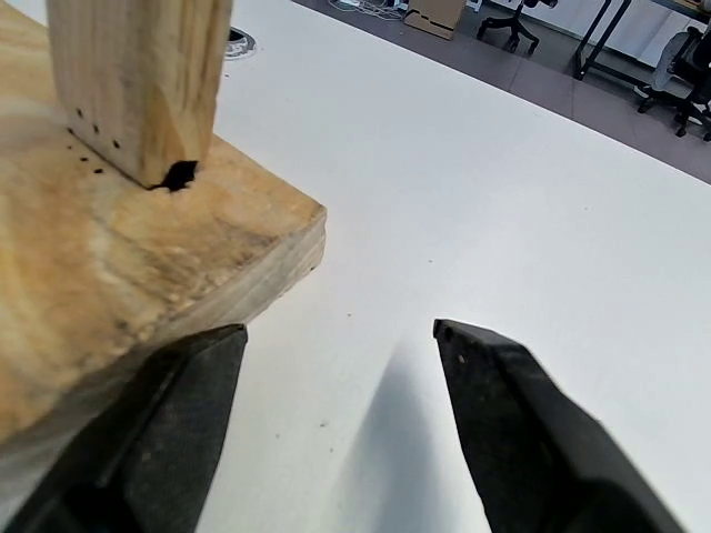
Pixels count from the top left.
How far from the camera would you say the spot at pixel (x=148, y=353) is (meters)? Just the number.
0.079
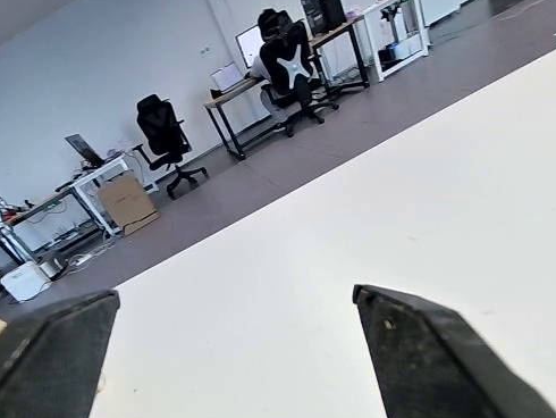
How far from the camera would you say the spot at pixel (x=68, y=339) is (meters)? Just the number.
0.066
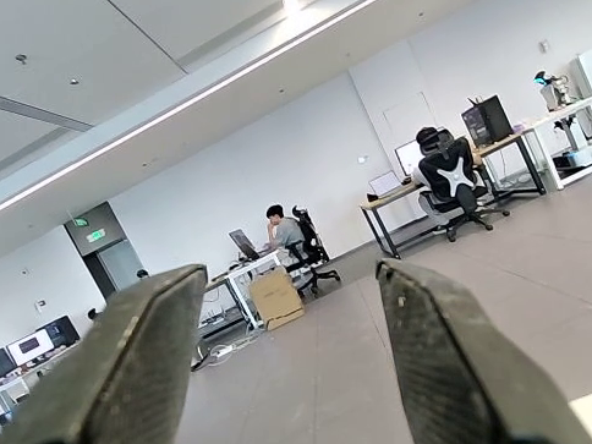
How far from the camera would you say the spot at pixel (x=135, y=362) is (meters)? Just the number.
0.062
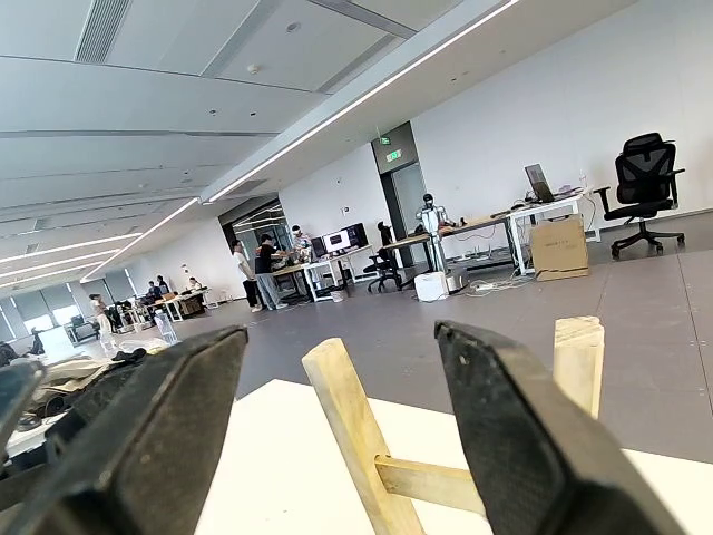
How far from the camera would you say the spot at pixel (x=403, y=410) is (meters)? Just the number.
0.512
